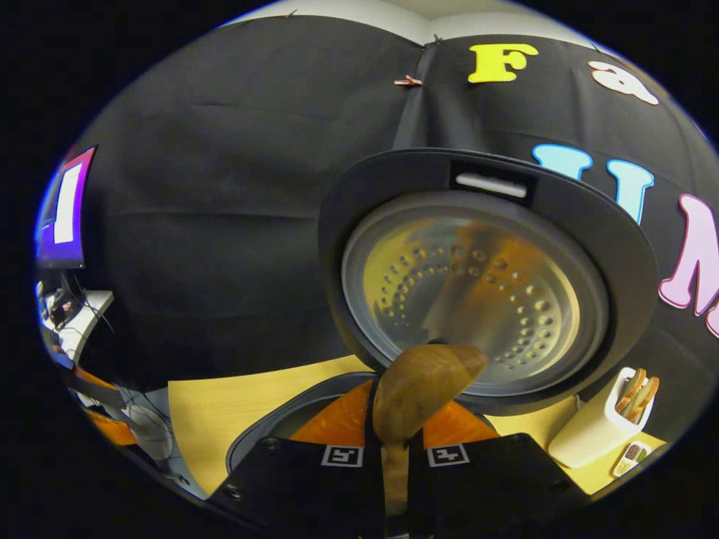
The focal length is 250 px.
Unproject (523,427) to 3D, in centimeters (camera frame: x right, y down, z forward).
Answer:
(28.5, 33.3, 26.6)

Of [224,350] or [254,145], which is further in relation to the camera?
[224,350]

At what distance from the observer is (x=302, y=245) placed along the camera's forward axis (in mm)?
923

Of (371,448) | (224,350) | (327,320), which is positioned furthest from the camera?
(327,320)

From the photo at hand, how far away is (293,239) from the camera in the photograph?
0.893 meters

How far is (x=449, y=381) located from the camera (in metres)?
0.078

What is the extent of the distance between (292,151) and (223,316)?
0.747m

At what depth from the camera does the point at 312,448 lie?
0.062 meters

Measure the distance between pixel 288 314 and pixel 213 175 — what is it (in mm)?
695

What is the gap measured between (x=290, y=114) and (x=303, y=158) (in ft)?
0.719

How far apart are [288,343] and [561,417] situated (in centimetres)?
105.0

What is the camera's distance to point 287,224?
2.823ft

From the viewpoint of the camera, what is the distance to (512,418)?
29.2cm

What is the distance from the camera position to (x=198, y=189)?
0.647m

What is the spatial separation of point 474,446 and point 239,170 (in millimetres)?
917

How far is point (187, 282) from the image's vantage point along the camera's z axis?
713 millimetres

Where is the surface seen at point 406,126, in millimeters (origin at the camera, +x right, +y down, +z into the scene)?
(162, -646, 780)

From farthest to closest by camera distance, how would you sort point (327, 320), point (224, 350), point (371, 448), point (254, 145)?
point (327, 320), point (224, 350), point (254, 145), point (371, 448)

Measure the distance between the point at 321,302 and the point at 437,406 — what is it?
3.252 feet

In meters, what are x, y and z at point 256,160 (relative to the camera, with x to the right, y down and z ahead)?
(-0.377, -0.432, 0.713)

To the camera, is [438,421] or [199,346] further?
[199,346]

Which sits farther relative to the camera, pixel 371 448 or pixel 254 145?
pixel 254 145

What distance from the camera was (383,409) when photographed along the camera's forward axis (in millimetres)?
79
